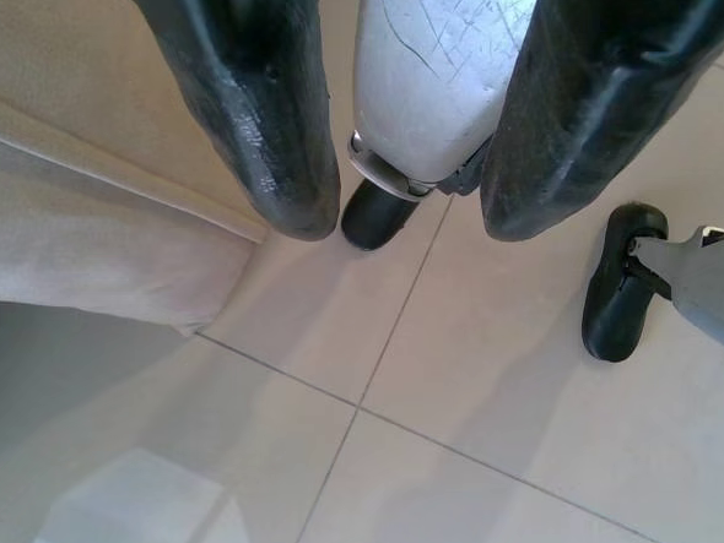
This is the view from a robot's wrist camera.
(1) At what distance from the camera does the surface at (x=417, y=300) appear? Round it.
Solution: 70 centimetres.
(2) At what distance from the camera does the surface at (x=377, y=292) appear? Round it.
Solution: 70 centimetres.
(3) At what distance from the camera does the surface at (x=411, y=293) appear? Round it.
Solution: 70 centimetres.
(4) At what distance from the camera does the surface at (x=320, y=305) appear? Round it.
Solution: 71 centimetres.
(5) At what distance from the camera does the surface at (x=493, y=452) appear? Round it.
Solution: 70 centimetres.
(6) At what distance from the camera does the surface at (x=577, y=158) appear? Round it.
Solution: 7 centimetres.
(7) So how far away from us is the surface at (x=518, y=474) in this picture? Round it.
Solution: 70 centimetres.
